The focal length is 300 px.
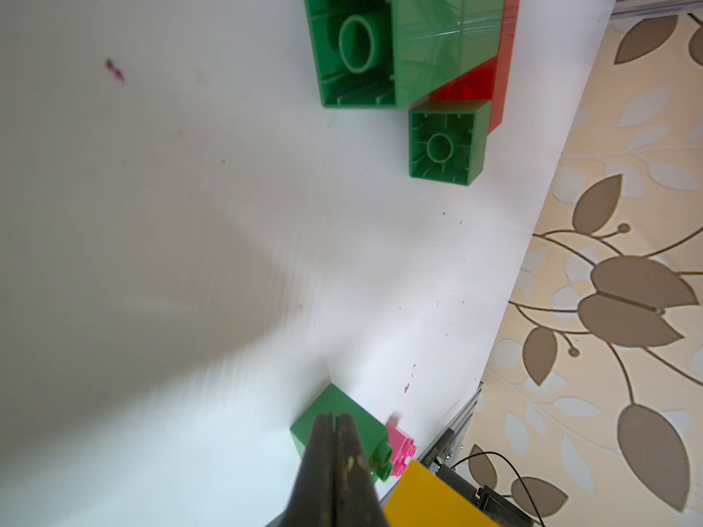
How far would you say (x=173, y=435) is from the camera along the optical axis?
0.092 m

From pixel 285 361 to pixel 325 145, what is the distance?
0.274ft

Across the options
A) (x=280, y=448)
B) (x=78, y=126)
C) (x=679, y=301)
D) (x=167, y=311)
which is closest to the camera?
(x=78, y=126)

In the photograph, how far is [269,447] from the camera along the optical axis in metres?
0.134

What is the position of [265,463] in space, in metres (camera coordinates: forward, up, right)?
(0.135, -0.088, -0.041)

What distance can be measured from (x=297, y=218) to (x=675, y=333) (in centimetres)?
69.1

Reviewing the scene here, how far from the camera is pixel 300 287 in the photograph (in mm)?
118

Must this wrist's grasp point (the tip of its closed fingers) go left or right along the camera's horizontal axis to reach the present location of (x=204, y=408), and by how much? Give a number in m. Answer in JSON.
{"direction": "left", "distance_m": 0.045}

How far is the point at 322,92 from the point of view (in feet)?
0.316

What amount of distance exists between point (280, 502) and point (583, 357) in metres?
0.632

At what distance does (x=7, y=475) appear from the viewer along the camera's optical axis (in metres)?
0.061

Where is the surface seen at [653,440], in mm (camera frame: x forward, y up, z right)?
(519, -276, 501)

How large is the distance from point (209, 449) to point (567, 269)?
0.678m

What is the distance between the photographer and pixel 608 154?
56.4cm

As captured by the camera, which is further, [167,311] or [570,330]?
[570,330]

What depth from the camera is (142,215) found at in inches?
2.63

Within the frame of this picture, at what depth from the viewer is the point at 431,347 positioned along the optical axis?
28.4 centimetres

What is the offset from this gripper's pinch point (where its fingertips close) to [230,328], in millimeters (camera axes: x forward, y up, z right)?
(2, 30, -36)

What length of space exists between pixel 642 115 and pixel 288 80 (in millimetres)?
719

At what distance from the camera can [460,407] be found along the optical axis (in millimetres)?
510

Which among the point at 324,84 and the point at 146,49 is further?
the point at 324,84

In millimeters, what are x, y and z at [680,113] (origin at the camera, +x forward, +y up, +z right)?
(515, 233, 539)

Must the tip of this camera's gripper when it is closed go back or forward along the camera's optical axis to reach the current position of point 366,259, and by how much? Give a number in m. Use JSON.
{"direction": "forward", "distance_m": 0.055}

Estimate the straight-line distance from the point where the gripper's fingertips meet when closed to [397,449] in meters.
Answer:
0.172

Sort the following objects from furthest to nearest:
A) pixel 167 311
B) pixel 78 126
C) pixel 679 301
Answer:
pixel 679 301 > pixel 167 311 > pixel 78 126

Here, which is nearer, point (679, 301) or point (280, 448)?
point (280, 448)

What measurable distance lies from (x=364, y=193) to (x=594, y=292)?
625mm
